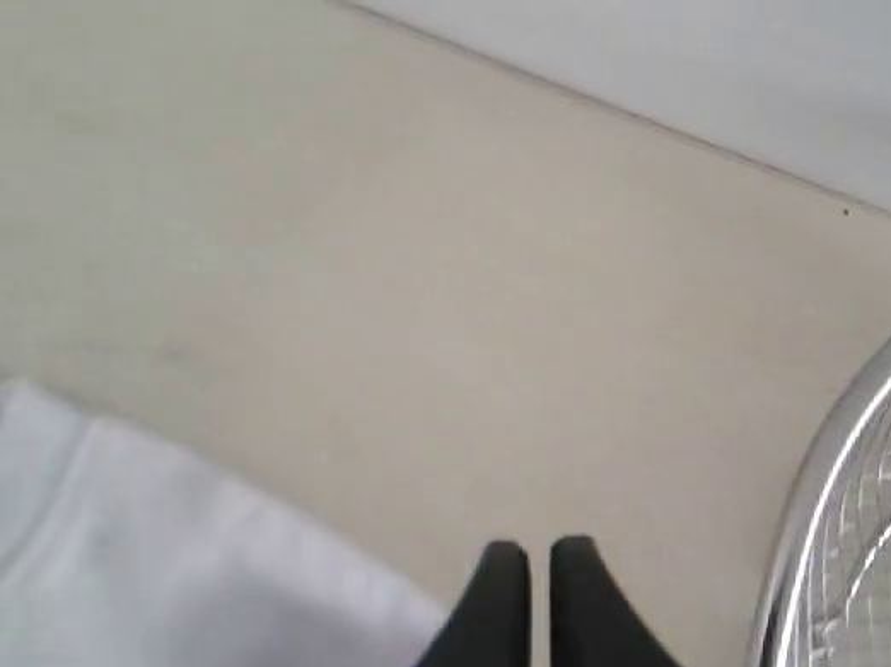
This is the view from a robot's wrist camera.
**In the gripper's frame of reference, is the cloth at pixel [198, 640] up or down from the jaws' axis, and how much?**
0.054 m down

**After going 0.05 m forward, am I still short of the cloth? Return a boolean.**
True

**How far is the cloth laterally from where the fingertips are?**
0.082 m left

